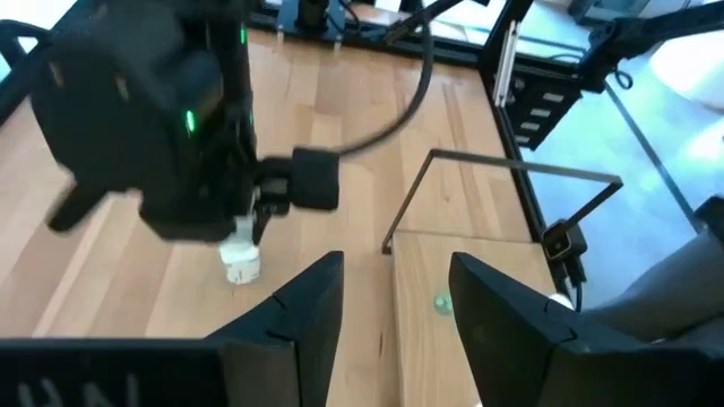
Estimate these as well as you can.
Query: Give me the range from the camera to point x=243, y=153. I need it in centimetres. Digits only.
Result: 25.3
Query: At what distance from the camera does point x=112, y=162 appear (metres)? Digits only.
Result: 0.167
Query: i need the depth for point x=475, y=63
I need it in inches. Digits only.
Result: 29.8
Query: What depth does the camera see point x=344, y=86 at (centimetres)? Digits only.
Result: 64.2
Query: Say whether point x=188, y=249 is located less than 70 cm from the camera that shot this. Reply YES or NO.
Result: YES
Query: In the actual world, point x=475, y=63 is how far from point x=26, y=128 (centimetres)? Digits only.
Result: 75.0
